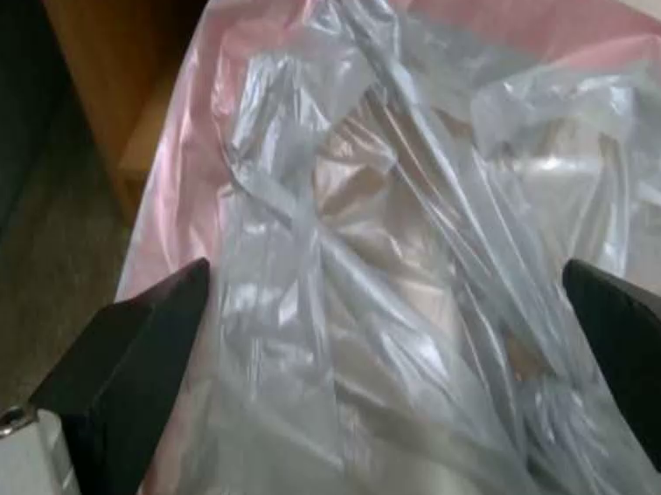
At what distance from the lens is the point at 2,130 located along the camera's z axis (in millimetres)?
457

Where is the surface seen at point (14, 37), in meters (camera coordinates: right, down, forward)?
(-0.339, -0.170, 0.472)

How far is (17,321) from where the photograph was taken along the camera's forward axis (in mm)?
418

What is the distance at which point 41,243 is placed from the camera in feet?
1.508

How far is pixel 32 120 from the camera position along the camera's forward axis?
1.634 ft

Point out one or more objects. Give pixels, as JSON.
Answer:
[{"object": "bag", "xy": [416, 278]}]

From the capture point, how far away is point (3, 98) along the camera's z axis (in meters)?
0.459

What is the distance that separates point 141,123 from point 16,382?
8.65 inches

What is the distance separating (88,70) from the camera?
14.99 inches

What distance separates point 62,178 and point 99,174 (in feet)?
0.131

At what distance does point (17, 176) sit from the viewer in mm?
478

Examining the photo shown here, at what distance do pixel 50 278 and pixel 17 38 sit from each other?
8.07 inches

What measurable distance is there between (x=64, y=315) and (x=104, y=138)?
136mm

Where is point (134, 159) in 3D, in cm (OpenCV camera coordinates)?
(-19.7, -6.7, 43.9)

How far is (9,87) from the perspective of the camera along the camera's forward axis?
1.532 ft
